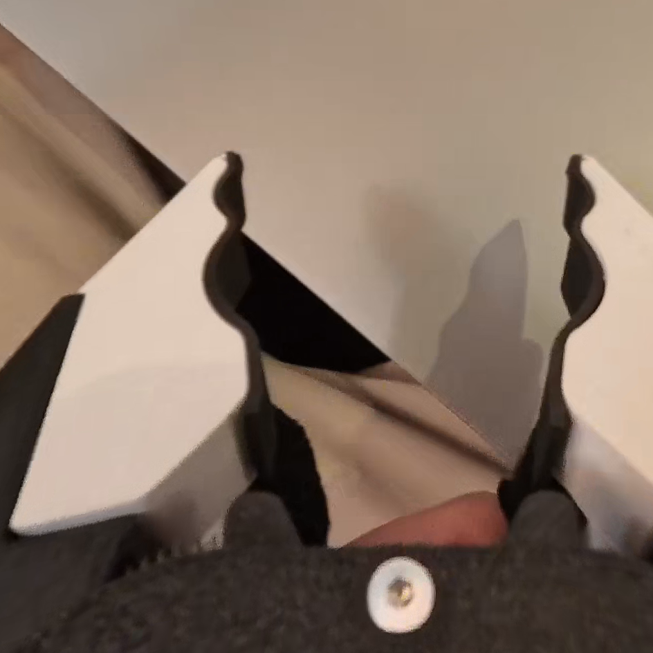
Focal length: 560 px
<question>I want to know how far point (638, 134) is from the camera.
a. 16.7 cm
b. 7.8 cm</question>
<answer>a.</answer>
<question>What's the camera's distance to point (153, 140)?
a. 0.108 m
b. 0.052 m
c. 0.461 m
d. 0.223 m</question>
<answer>d.</answer>
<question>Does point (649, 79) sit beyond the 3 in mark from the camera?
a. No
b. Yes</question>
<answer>b.</answer>
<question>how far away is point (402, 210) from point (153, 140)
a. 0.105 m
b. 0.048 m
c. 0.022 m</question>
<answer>a.</answer>
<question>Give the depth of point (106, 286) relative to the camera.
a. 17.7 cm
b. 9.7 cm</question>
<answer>b.</answer>
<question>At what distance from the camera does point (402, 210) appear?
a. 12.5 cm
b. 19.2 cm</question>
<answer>b.</answer>
